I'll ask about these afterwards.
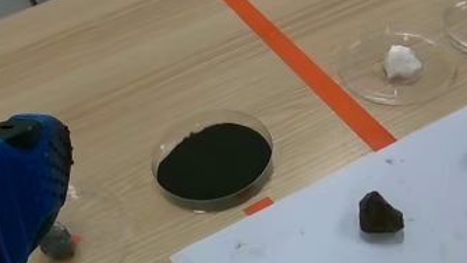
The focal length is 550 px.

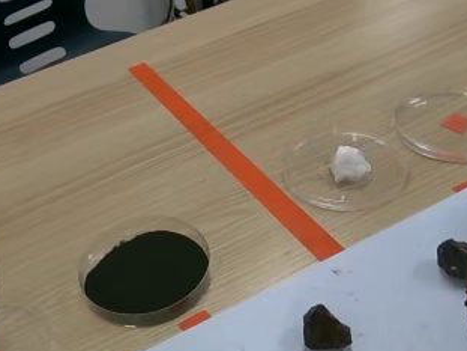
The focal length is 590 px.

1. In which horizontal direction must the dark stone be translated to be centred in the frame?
left
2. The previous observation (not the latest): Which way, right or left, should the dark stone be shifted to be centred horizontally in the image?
left
